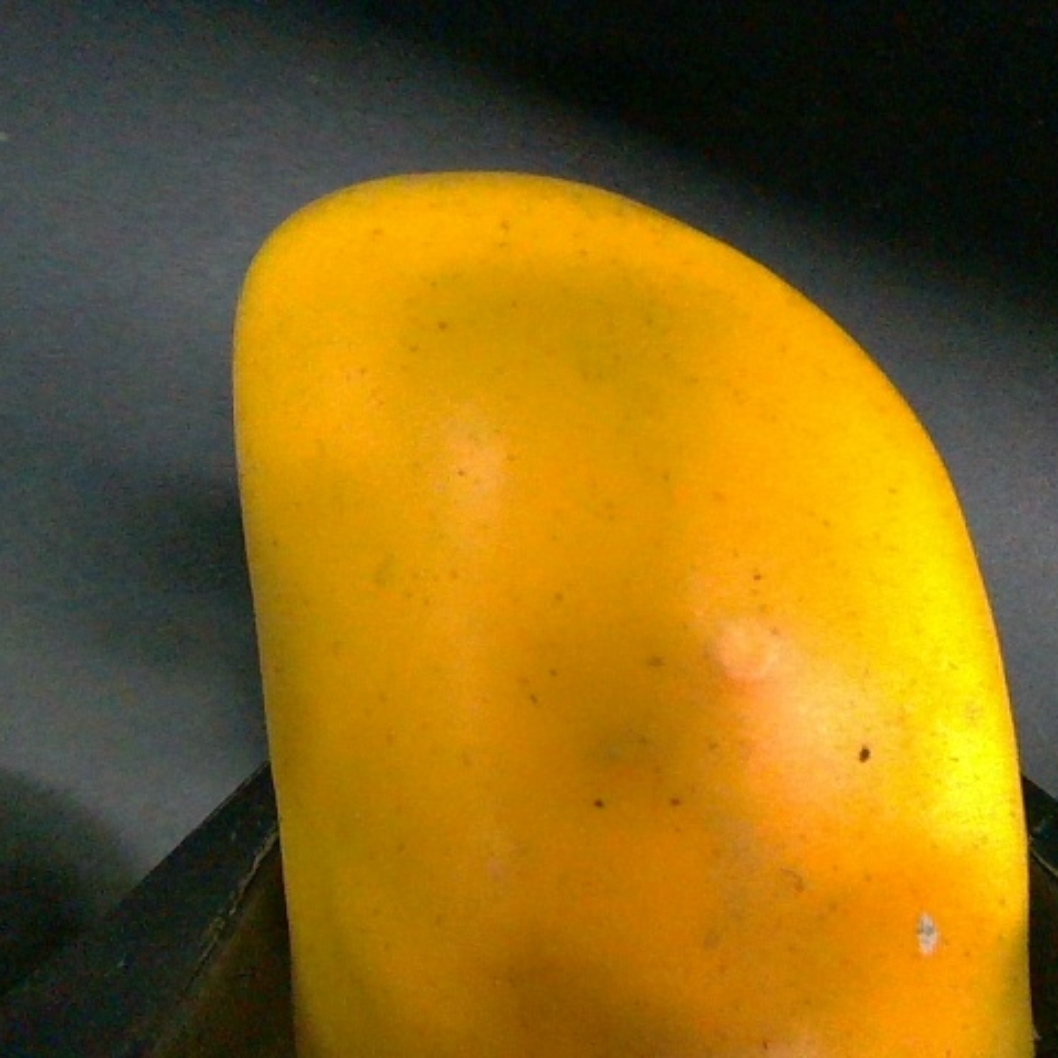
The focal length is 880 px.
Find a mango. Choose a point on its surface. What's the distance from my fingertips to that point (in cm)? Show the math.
Where the fingertips would meet: pixel (631, 737), depth ~ 10.0 cm
Mango: pixel (607, 664), depth ~ 6.1 cm
Forward = object depth - fingertip depth = 6.1 - 10.0 = -3.9 cm
Right of the fingertips ~ -0.5 cm
Down from the fingertips ~ -1.4 cm
Straight-line distance = sqrt(forward**2 + right**2 + down**2) = sqrt((-3.9)**2 + (-0.5)**2 + (-1.4)**2) = 4.2 cm
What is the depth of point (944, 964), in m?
0.06
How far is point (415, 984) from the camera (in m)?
0.06
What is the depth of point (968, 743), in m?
0.07
